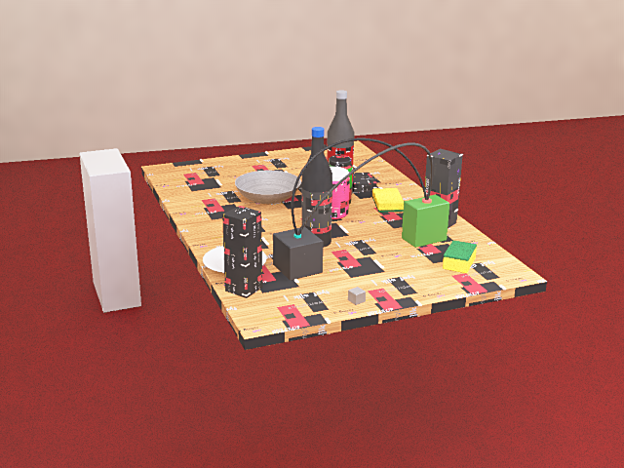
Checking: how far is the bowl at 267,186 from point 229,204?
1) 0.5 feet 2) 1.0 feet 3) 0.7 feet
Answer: 1) 0.5 feet
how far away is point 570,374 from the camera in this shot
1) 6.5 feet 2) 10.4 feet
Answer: 2) 10.4 feet
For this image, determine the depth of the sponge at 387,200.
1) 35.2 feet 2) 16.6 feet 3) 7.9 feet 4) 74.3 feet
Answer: 3) 7.9 feet
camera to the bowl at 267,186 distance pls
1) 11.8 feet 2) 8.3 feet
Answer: 2) 8.3 feet
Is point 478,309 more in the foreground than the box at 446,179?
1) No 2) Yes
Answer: 1) No
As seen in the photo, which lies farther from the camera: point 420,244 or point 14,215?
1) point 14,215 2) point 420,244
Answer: 1) point 14,215
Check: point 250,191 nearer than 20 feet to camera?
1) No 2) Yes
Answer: 2) Yes
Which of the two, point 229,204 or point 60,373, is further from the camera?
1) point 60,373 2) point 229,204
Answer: 1) point 60,373
